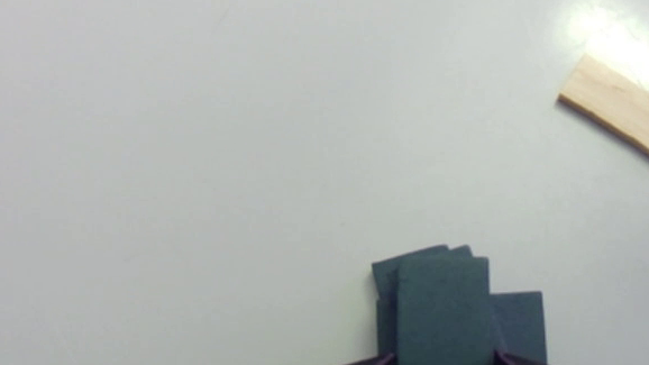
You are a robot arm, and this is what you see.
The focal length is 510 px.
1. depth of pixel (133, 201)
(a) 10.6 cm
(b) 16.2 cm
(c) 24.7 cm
b
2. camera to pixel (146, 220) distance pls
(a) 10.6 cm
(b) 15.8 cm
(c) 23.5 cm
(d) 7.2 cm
b
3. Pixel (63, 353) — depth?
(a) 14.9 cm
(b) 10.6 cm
a
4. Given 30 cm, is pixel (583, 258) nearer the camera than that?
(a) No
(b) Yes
b
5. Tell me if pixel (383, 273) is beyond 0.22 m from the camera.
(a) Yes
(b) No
b
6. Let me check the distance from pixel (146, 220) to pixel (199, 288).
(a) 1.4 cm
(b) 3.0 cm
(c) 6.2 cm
b
